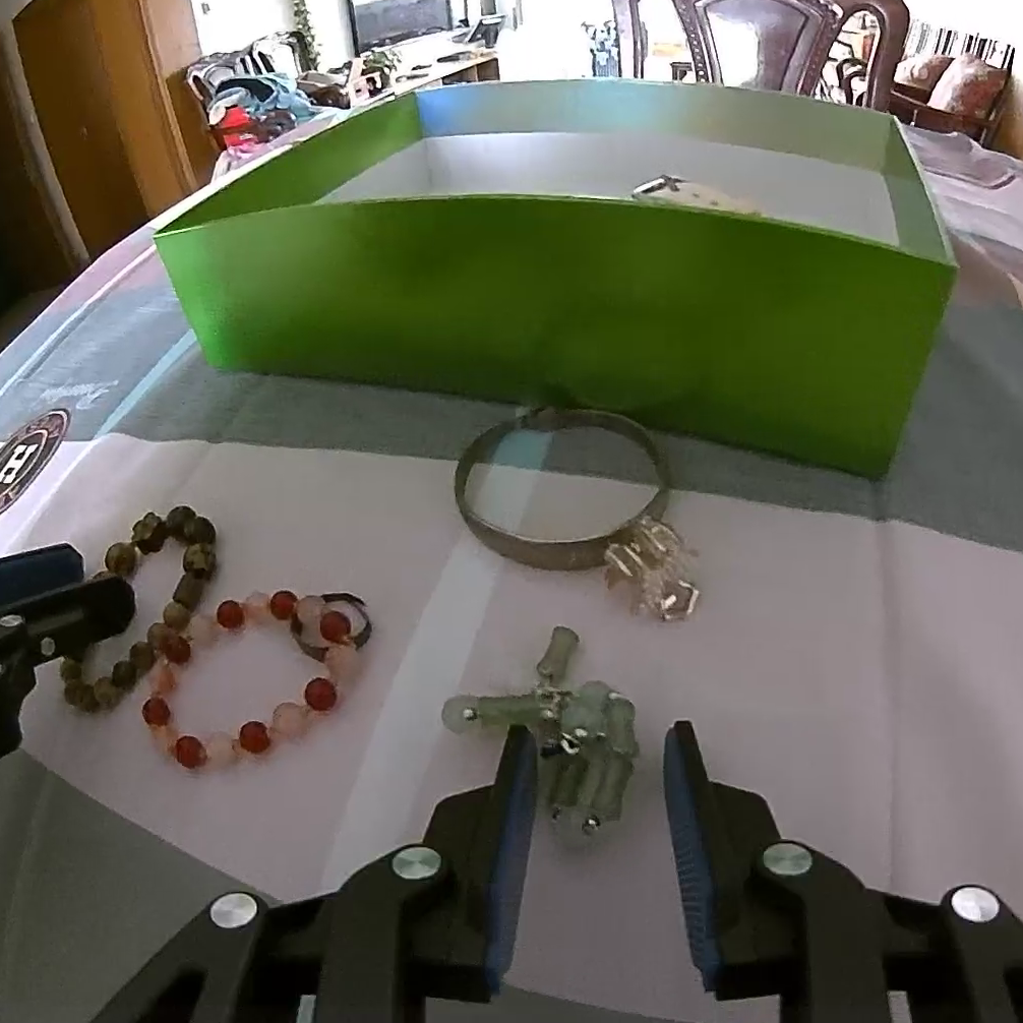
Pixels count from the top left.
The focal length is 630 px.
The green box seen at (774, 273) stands 7.3 cm high.
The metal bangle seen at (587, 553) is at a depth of 15.6 cm.
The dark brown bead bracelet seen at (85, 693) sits 13.5 cm from the camera.
